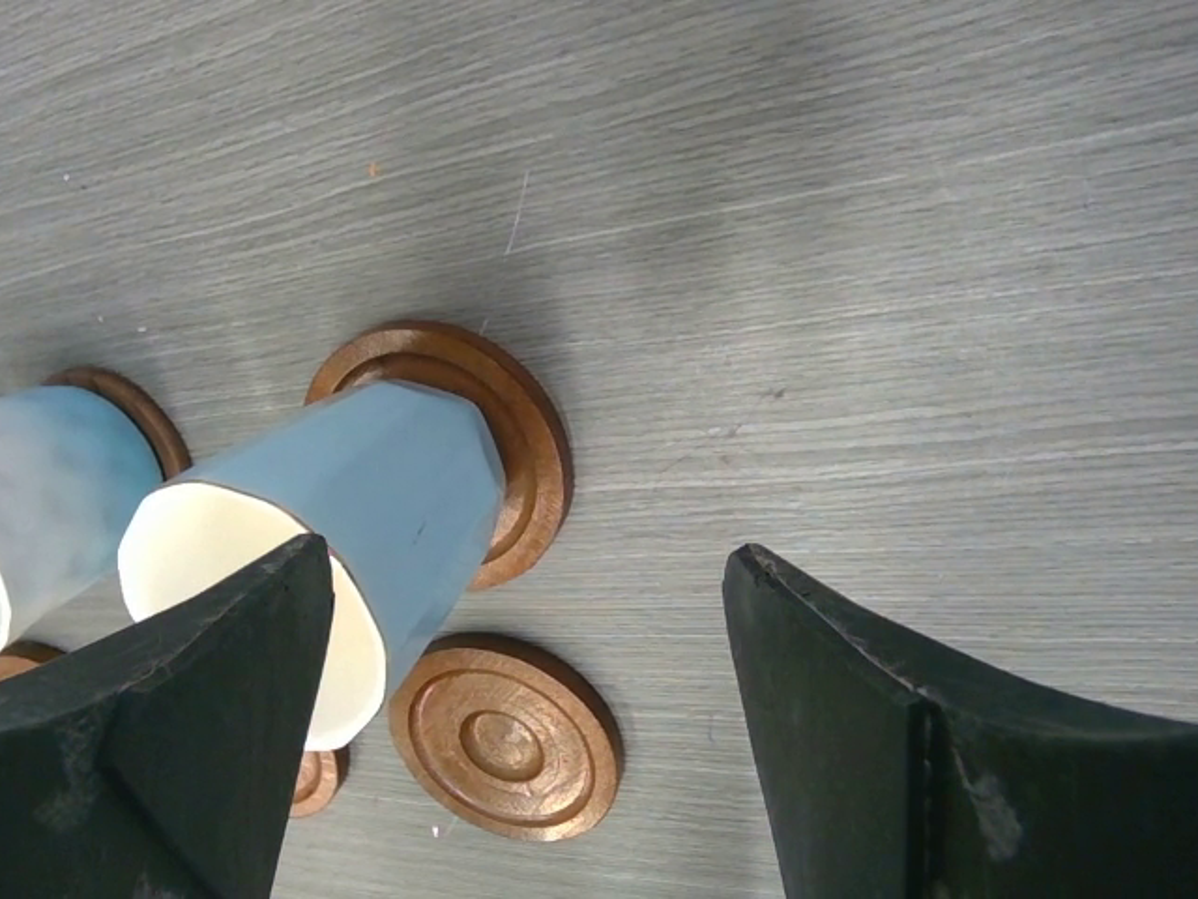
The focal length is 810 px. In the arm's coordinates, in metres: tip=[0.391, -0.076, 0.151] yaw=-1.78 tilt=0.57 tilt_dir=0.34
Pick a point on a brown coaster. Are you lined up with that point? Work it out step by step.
Brown coaster: pixel (433, 354)
Where the gripper would land: (663, 363)
Gap right in the picture ≈ -0.080 m
Gap up in the picture ≈ -0.001 m
Picture right, in the arm's axes = (cos(yaw), sin(yaw)) = (cos(-1.78), sin(-1.78)) = (-0.208, -0.978)
Picture up, in the arm's axes = (-sin(yaw), cos(yaw)) = (0.978, -0.208)
Move = gap right × picture right + gap up × picture up = -0.080 × (-0.208, -0.978) + (-0.001) × (0.978, -0.208) = (0.016, 0.078) m
Goal = tip + move = (0.391, -0.076) + (0.016, 0.078) = (0.407, 0.002) m
Distance to move = √(0.016² + 0.078²) = 0.080 m
Lined up (within 0.02 m)? 0.080 ≥ 0.02, so no
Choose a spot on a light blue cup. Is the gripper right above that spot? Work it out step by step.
Light blue cup: pixel (379, 469)
Where the gripper would land: (663, 363)
Gap right in the picture ≈ -0.062 m
Gap up in the picture ≈ -0.012 m
Picture right, in the arm's axes = (cos(yaw), sin(yaw)) = (cos(-1.78), sin(-1.78)) = (-0.208, -0.978)
Picture up, in the arm's axes = (-sin(yaw), cos(yaw)) = (0.978, -0.208)
Move = gap right × picture right + gap up × picture up = -0.062 × (-0.208, -0.978) + (-0.012) × (0.978, -0.208) = (0.001, 0.063) m
Goal = tip + move = (0.391, -0.076) + (0.001, 0.063) = (0.392, -0.013) m
Distance to move = √(0.001² + 0.063²) = 0.063 m
Lined up (within 0.02 m)? 0.063 ≥ 0.02, so no
